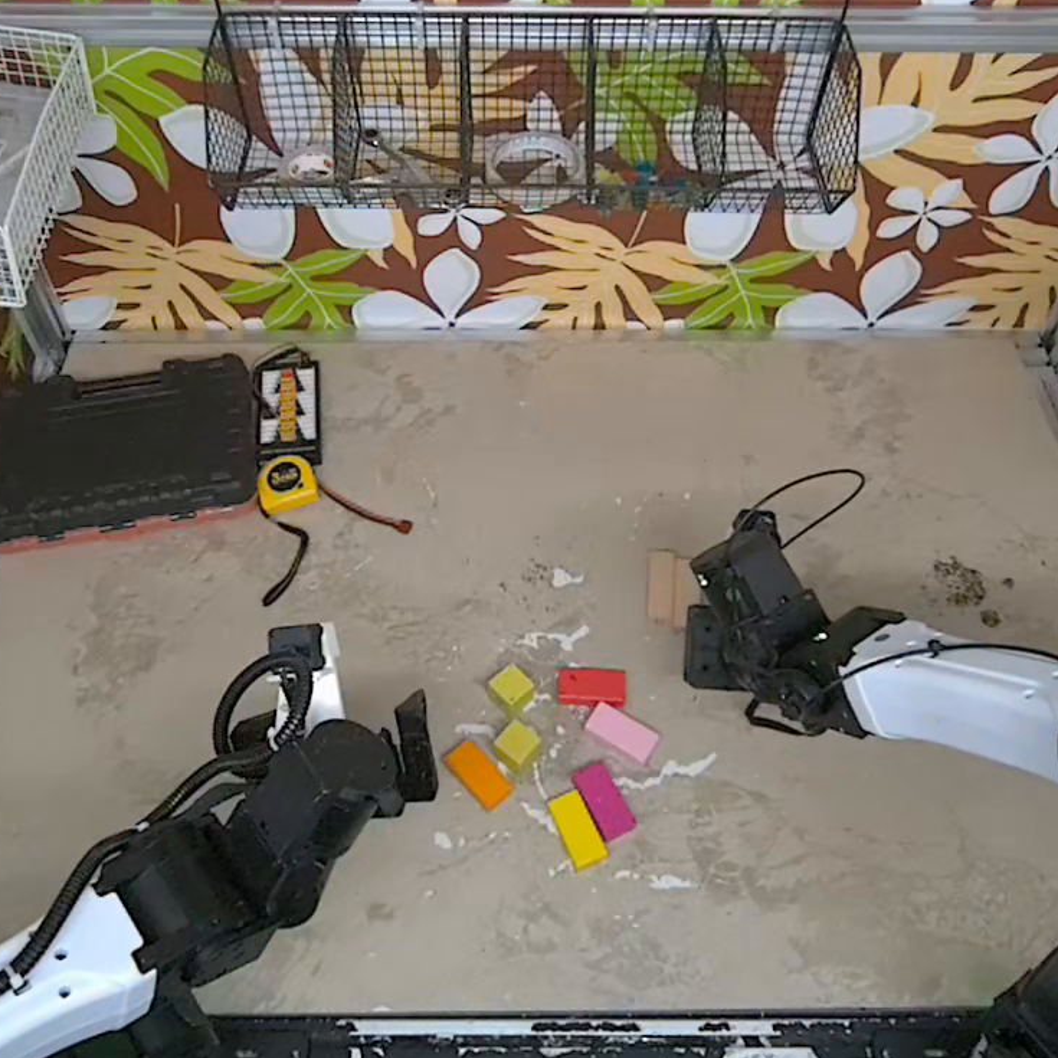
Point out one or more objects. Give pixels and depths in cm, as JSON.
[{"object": "pink wood block", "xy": [608, 723], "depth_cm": 92.1}, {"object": "yellow long block", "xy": [579, 831], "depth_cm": 86.7}, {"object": "yellow tape measure", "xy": [288, 482], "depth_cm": 106.7}, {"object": "red wood block", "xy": [572, 687], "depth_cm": 94.5}, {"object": "red black cable", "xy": [399, 523], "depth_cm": 106.6}, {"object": "black wire basket", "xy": [389, 94], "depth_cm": 100.0}]
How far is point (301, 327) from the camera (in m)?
1.269
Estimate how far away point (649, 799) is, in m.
0.891
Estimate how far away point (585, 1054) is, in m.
0.774
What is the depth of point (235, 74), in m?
0.963
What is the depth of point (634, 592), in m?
1.014
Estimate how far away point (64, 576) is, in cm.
103.1
